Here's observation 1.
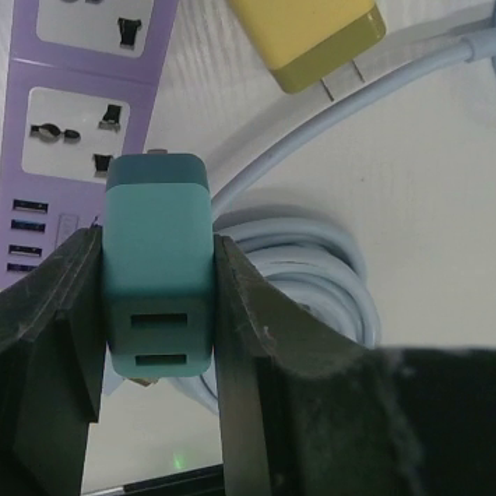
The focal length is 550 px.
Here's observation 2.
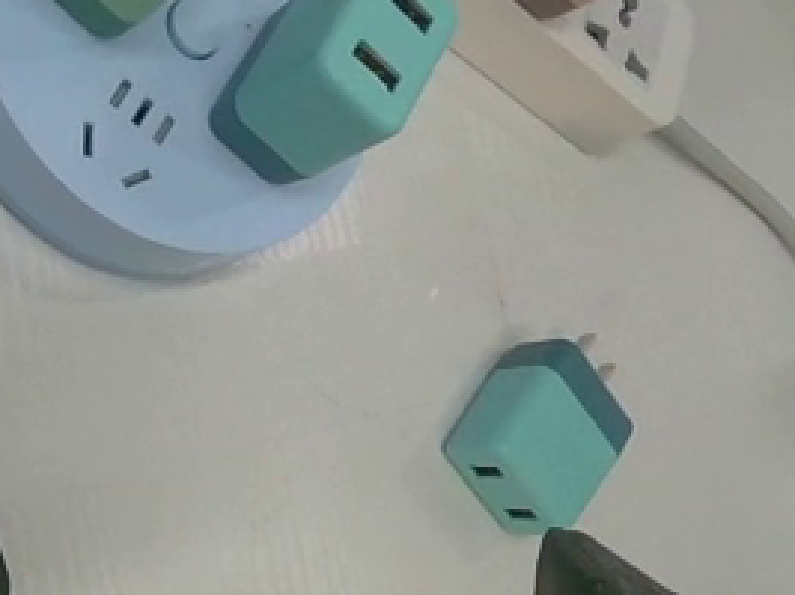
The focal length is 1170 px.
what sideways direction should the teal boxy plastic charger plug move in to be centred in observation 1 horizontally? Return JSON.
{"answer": "right"}
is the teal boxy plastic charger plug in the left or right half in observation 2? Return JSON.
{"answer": "right"}
